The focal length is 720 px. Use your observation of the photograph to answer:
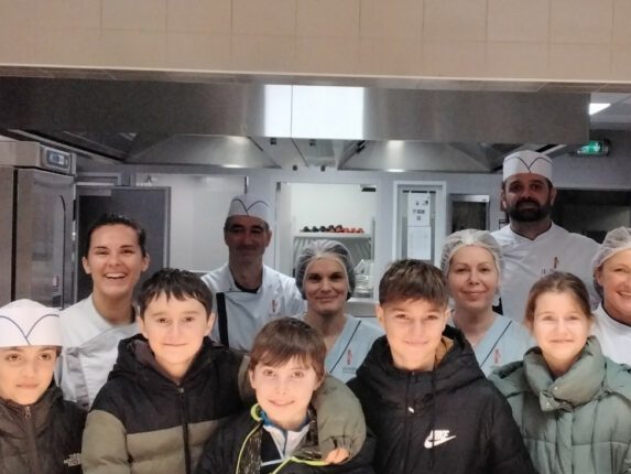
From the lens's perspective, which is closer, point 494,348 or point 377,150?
point 494,348

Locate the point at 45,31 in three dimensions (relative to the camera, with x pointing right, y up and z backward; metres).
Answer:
(-0.73, 0.56, -2.04)

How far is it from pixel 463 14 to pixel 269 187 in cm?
154

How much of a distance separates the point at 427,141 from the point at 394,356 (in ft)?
4.57

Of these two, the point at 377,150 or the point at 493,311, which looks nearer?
the point at 493,311

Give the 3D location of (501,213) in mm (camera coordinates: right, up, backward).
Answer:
(805, 102, -3046)

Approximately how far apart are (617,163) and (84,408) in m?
5.11

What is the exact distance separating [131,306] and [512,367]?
3.63 feet

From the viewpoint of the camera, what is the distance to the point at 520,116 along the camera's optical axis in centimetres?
259

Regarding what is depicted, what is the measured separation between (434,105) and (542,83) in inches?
28.9

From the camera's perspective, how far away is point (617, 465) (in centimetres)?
171

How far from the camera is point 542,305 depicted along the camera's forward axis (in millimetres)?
1809

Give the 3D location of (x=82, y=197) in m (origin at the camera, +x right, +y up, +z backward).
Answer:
(-0.99, 0.17, -3.19)

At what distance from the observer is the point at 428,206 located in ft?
11.5

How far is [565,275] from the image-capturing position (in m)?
1.85

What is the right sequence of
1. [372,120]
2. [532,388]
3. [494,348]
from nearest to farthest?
[532,388], [494,348], [372,120]

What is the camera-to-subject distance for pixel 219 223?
10.6ft

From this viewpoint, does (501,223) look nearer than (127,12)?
No

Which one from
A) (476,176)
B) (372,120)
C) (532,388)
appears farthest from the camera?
(476,176)

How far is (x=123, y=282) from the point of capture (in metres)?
2.16

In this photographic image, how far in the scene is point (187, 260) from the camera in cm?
324

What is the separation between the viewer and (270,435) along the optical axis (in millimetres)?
1675

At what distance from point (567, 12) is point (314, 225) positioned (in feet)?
6.51
